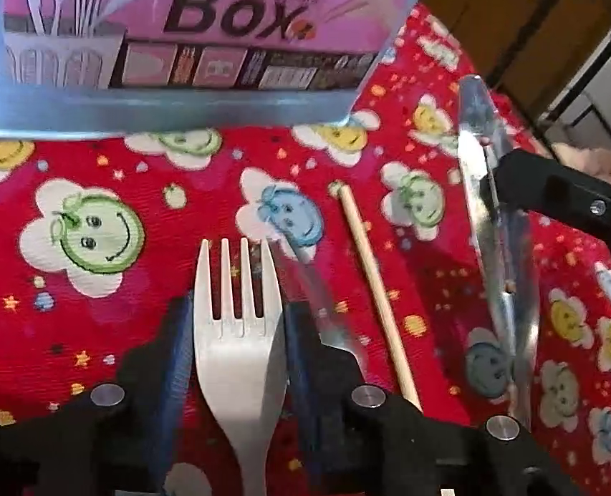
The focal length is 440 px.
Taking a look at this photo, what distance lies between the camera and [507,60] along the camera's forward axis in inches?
18.25

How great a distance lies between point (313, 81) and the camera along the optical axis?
0.191 meters

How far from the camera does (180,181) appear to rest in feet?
0.495

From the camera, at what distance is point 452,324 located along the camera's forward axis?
7.14 inches

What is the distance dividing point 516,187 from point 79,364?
153mm

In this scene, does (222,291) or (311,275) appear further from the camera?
(311,275)

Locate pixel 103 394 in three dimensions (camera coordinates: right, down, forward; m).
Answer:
(-0.038, 0.029, 0.076)

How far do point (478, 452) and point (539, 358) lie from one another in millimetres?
143

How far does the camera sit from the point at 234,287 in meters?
0.134

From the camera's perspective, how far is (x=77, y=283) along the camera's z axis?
12.2cm

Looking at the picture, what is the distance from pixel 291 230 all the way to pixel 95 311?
79mm

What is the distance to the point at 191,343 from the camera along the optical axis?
11.5 centimetres

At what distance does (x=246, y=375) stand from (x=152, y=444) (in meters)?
0.048

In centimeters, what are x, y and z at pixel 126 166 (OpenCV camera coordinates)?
(-6.2, -2.8, 14.3)

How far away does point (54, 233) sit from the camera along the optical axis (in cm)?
12.1

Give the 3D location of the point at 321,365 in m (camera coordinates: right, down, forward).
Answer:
(0.004, 0.026, 0.097)

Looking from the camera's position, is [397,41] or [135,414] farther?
[397,41]

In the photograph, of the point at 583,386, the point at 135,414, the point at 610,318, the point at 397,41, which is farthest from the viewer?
the point at 397,41

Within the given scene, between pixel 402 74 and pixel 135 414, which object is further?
pixel 402 74

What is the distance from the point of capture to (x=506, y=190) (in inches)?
5.75

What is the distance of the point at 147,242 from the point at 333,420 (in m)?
0.086

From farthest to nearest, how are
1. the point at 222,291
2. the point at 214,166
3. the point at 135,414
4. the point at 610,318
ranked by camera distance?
1. the point at 610,318
2. the point at 214,166
3. the point at 222,291
4. the point at 135,414

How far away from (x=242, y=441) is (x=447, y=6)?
3.892ft
